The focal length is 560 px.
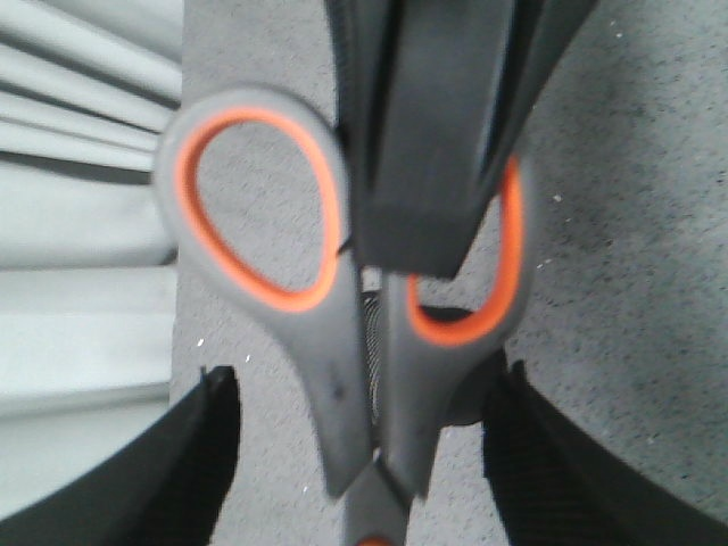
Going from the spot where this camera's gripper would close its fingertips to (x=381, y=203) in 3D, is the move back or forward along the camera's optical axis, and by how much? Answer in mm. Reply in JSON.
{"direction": "back", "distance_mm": 22}

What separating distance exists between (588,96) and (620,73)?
0.071 ft

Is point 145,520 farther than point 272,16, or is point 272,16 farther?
point 272,16

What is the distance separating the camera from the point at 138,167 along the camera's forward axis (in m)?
0.64

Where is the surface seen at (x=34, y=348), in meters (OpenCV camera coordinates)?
(-0.289, 0.086, 0.495)

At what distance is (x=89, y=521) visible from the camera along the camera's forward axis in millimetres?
63

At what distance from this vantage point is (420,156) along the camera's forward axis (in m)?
0.09

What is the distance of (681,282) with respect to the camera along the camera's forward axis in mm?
313

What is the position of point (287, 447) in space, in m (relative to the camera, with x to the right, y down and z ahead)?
(-0.066, 0.167, 0.477)

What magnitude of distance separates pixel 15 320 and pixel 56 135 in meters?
0.19

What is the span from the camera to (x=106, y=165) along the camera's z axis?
0.62 meters

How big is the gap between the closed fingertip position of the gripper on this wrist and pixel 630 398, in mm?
258

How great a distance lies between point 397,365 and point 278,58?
0.52 metres

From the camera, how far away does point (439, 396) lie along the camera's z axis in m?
0.11

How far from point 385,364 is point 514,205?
0.124 feet

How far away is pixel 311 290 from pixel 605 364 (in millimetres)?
280

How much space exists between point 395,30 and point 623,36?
0.33 m

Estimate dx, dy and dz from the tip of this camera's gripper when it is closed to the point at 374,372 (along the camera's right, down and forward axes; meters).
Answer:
(0.002, -0.007, 0.001)

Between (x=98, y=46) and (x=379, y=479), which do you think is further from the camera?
(x=98, y=46)

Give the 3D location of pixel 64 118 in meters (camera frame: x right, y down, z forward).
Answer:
(-0.301, -0.132, 0.568)

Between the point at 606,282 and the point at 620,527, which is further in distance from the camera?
the point at 606,282

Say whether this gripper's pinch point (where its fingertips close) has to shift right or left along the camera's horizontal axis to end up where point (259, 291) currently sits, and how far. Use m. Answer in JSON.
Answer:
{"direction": "left", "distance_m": 0.019}

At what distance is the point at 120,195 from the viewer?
62.2cm

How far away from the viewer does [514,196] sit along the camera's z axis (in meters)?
0.10

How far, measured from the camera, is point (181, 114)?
0.10 m

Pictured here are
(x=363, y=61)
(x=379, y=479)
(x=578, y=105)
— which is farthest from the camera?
(x=578, y=105)

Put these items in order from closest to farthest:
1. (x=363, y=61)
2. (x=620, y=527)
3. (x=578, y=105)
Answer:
(x=620, y=527) < (x=363, y=61) < (x=578, y=105)
